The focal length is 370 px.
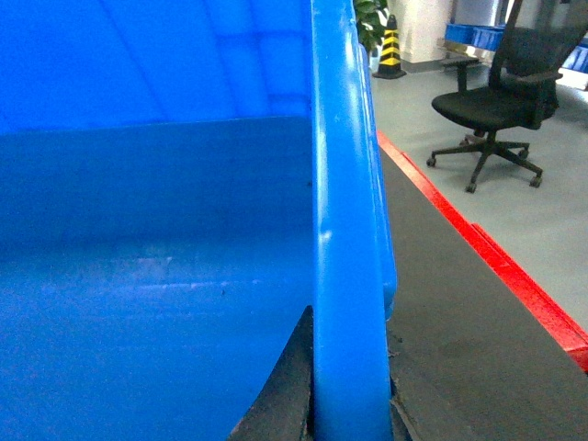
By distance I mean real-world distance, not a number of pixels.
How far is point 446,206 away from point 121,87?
1.815ft

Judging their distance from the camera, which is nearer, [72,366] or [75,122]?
[72,366]

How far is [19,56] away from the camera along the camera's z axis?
0.259 metres

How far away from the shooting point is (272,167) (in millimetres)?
290

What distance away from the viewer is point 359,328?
2.94 inches

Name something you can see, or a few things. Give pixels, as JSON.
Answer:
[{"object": "office chair", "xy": [496, 102]}]

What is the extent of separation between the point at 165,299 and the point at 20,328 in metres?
0.107

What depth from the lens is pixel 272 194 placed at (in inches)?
11.11

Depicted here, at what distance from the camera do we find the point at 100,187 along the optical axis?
29.8 cm

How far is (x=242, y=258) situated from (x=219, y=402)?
93 millimetres

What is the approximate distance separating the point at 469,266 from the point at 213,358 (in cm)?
38.3

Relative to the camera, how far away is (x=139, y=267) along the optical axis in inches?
10.55

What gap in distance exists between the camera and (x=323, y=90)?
0.354ft

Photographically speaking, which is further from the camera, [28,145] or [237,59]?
[28,145]

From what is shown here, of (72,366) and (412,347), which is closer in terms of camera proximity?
(72,366)

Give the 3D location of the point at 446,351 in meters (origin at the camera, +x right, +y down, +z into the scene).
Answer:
(0.157, 0.131, 0.392)

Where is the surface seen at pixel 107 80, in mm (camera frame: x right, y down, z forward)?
(-142, -110, 273)

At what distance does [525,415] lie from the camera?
13.09 inches
